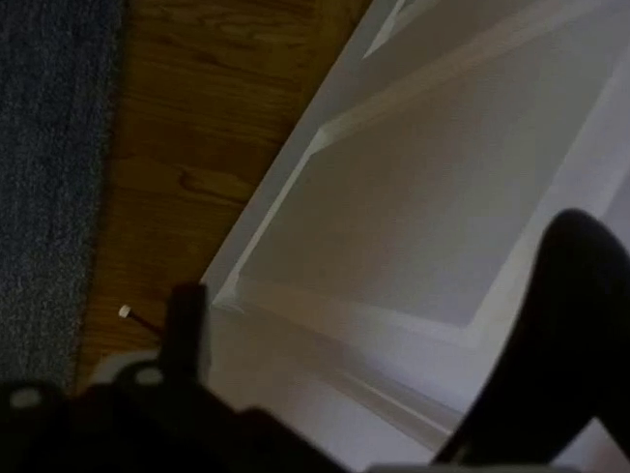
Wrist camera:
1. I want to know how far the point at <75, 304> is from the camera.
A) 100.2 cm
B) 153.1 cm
A) 100.2 cm
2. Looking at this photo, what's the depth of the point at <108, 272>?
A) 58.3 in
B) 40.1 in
B) 40.1 in
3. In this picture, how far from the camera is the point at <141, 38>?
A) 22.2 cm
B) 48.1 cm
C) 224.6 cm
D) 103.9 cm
D) 103.9 cm
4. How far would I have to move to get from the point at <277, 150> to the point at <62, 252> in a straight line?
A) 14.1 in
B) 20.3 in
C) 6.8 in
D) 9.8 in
A) 14.1 in
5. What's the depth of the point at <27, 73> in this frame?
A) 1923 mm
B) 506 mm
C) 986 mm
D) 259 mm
C) 986 mm
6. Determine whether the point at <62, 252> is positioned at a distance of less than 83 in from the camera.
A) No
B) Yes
B) Yes
